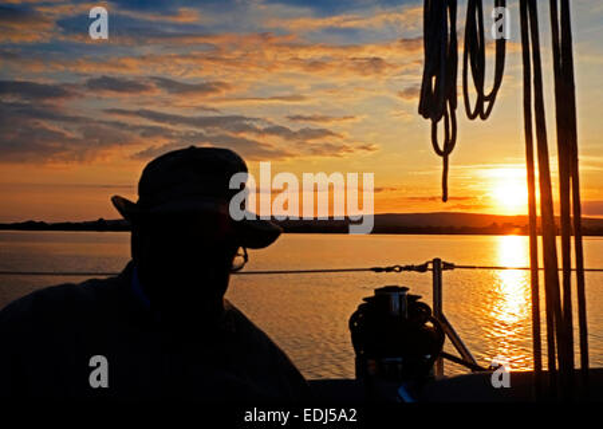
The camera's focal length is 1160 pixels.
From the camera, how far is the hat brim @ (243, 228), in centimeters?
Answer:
Maybe 207.0 cm.
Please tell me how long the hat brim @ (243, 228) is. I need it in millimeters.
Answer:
Somewhere around 311 mm.
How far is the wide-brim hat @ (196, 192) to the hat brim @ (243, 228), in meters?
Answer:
Approximately 0.110 m.
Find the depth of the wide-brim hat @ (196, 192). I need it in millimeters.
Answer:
The depth is 2032 mm.
